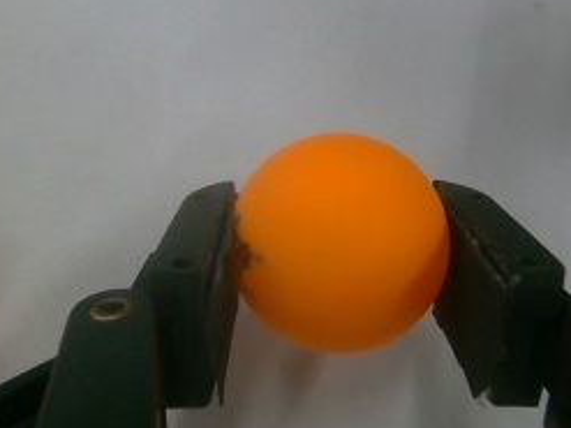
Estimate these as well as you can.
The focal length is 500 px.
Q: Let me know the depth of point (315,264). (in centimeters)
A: The depth is 6.9 cm.
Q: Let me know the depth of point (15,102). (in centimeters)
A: The depth is 13.8 cm.
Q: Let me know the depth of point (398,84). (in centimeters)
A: The depth is 17.0 cm.
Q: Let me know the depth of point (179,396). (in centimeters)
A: The depth is 7.2 cm.
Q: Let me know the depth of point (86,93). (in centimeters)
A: The depth is 14.4 cm.
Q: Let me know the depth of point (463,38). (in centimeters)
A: The depth is 18.9 cm.
